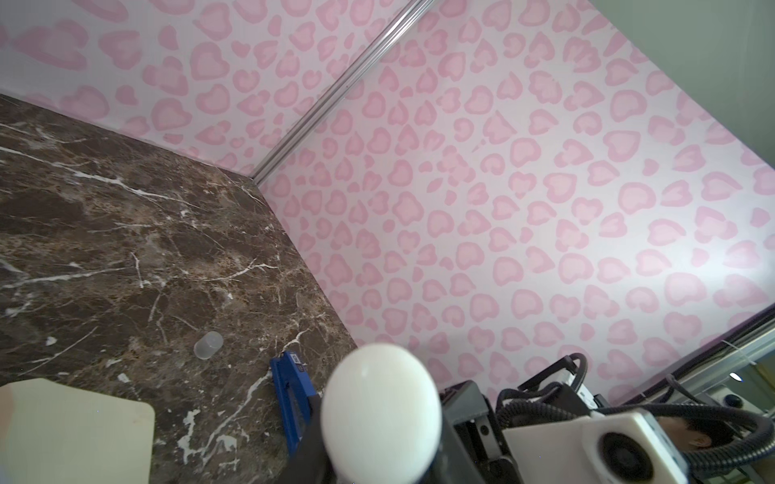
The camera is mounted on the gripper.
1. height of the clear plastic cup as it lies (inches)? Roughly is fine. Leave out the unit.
1
